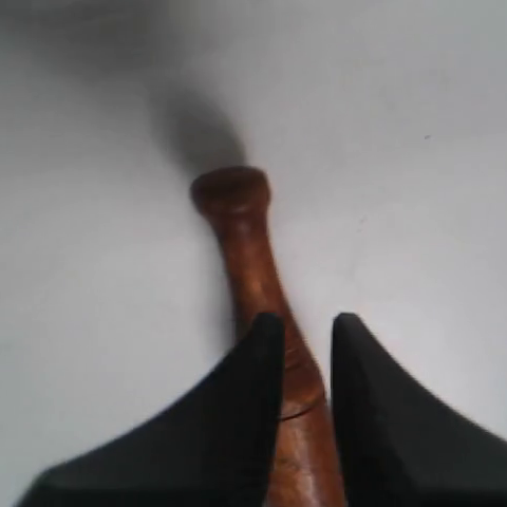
Please estimate how far the pestle at (241, 238) lies ahead of the gripper tips along its pointing axis. Round it. Don't use digits.
four centimetres

What's the sideways correction so the jaws line up with the pestle at (241, 238)? Round it. Don't use digits.
left two centimetres

Please tell me how far I should go up or down in the tool frame to center on the pestle at (241, 238). Round it. Don't use digits.
up two centimetres

